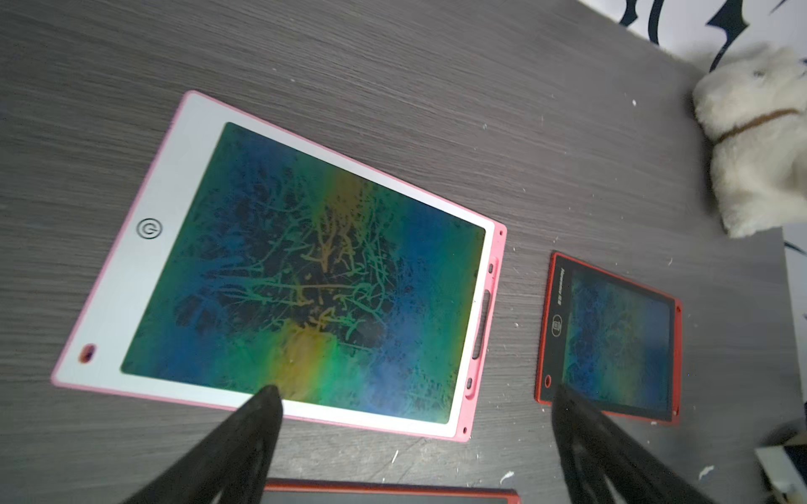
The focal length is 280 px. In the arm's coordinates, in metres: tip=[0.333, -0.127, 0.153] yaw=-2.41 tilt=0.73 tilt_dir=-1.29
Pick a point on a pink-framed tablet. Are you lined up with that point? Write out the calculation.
Pink-framed tablet: pixel (292, 271)
Spot straight below the gripper: (345, 345)
Offset right in the picture ≈ -0.041 m
Offset up in the picture ≈ 0.053 m
Picture right, in the arm's axes = (cos(yaw), sin(yaw)) = (cos(-2.41), sin(-2.41)) = (-0.744, -0.668)
Picture up, in the arm's axes = (-sin(yaw), cos(yaw)) = (0.668, -0.744)
Move = offset right × picture right + offset up × picture up = -0.041 × (-0.744, -0.668) + 0.053 × (0.668, -0.744) = (0.066, -0.012) m
Target = tip + move = (0.333, -0.127) + (0.066, -0.012) = (0.399, -0.139) m
Length of the move = √(0.066² + (-0.012)²) = 0.067 m
Lined up (within 0.02 m)? 0.067 ≥ 0.02, so no
